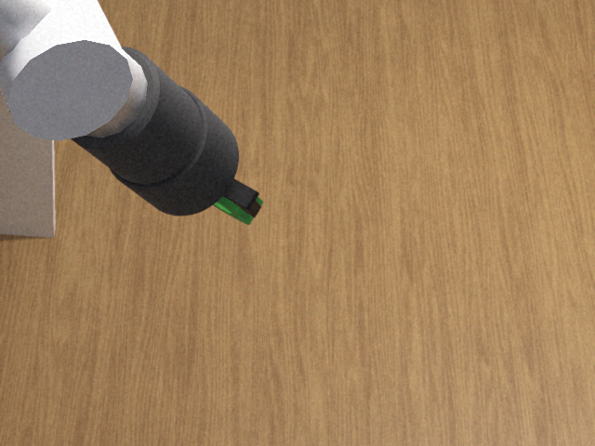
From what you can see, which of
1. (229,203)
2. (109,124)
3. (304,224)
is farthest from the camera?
(304,224)

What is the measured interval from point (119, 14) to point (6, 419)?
0.92 m

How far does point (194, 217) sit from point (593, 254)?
63.8 centimetres

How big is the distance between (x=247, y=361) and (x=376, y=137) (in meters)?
0.55

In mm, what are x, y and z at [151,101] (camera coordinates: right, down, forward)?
(-90, -75, 923)

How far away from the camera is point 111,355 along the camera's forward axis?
215.0 cm

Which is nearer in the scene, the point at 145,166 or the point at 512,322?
the point at 145,166

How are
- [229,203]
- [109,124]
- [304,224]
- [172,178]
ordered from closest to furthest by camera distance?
[109,124], [172,178], [229,203], [304,224]

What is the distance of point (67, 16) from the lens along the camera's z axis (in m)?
0.84

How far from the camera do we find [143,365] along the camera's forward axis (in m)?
2.14

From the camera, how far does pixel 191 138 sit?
38.20 inches

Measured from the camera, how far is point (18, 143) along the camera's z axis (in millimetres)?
2161

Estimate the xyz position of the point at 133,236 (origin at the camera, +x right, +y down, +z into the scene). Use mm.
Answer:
(-253, 21, 2319)

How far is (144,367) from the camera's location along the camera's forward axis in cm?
214.1

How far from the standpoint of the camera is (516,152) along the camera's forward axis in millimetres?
2549

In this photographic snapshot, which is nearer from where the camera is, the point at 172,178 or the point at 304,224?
the point at 172,178

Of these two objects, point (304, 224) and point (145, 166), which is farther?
point (304, 224)

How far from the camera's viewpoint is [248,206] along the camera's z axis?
1.02 metres

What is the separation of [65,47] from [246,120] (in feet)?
5.62

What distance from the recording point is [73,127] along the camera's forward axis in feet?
2.85

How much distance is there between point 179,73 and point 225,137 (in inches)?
63.35

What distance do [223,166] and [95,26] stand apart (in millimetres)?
192

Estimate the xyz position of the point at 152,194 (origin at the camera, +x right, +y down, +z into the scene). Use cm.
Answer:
(-9.6, -1.9, 99.4)
